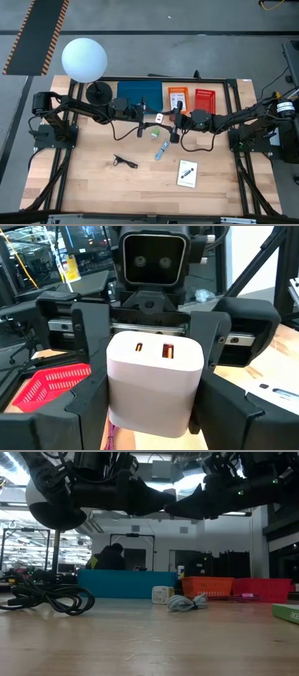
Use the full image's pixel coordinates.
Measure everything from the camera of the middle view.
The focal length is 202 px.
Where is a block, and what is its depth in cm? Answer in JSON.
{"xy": [154, 381], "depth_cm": 8.6}
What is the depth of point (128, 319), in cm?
16.9
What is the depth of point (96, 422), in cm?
7.4
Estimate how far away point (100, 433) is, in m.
0.082
